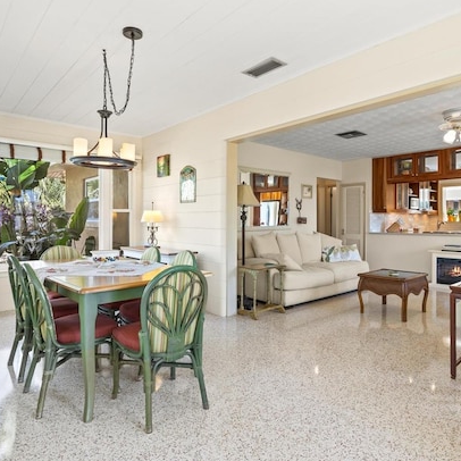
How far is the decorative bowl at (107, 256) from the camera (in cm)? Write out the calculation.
Edge pixels: (91, 255), (119, 255)
Actual span ≈ 37.9 cm
Span in the image = 119 − 91 = 28 px
Focal length ≈ 370 px
Distance = focal length × actual span ÷ span in the image = 370 × 37.9 ÷ 28 = 500.8 cm
